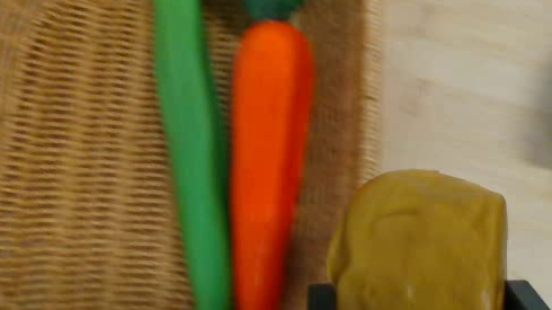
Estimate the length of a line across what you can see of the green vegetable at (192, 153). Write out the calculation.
Real span ~ 2.9 cm
Opposite edges: (170, 157), (226, 148)
Span in the image = sqrt((226 - 170)**2 + (157 - 148)**2) = 57 px
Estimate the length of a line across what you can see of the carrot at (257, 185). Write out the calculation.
Real span ~ 3.5 cm
Opposite edges: (231, 183), (299, 190)
Span in the image = sqrt((299 - 231)**2 + (190 - 183)**2) = 68 px
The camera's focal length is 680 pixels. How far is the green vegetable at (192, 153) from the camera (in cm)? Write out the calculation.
Depth = focal length * real span / span in the image = 680 * 2.9 / 57 = 34.6 cm
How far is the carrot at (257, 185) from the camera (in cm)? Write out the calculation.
Depth = focal length * real span / span in the image = 680 * 3.5 / 68 = 35.0 cm
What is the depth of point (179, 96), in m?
0.356
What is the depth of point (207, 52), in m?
0.373
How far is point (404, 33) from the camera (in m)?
0.408
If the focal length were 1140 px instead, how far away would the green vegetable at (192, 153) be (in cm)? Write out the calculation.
Depth = focal length * real span / span in the image = 1140 * 2.9 / 57 = 58.0 cm
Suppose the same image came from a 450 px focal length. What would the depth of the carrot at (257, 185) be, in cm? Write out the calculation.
Depth = focal length * real span / span in the image = 450 * 3.5 / 68 = 23.2 cm
